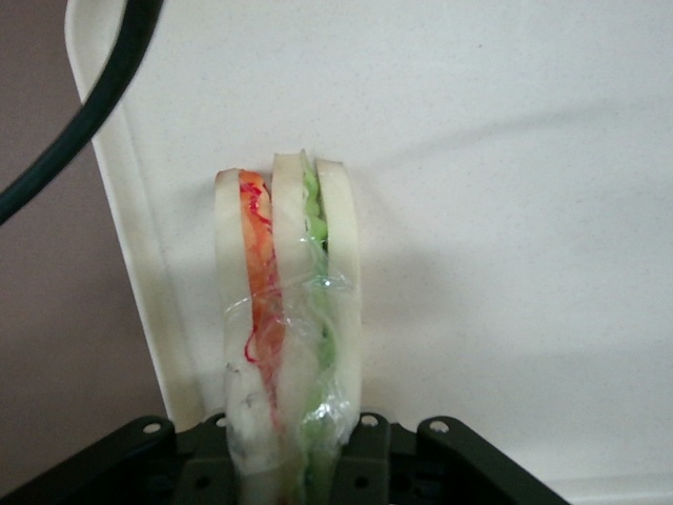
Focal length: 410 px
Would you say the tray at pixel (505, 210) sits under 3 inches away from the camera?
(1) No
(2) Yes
1
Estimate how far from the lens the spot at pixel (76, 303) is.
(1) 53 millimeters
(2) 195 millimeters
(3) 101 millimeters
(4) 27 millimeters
2
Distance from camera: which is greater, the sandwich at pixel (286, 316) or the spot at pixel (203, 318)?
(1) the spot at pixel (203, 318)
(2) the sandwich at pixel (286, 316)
1
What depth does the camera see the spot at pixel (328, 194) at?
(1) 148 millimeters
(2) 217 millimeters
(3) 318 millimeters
1
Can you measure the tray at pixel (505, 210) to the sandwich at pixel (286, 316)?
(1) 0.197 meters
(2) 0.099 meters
2
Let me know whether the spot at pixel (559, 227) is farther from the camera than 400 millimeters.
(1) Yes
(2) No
2
